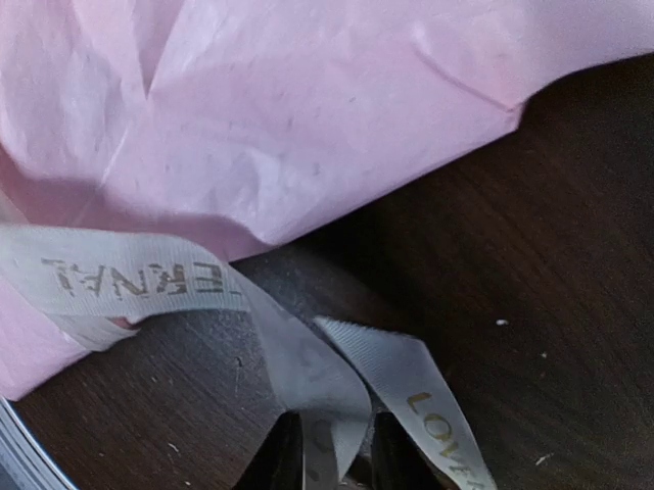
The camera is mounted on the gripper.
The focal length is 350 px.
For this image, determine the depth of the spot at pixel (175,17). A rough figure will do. around 0.06 metres
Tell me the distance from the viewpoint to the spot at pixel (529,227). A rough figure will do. around 0.10 metres
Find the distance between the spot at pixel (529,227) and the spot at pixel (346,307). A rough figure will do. around 0.06 metres
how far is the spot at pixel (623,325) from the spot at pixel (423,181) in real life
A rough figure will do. around 0.09 metres
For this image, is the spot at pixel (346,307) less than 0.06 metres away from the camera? no
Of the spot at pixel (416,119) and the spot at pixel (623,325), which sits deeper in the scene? the spot at pixel (623,325)
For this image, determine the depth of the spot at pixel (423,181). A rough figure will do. around 0.10 metres
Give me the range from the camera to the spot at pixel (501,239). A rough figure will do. around 0.10 metres
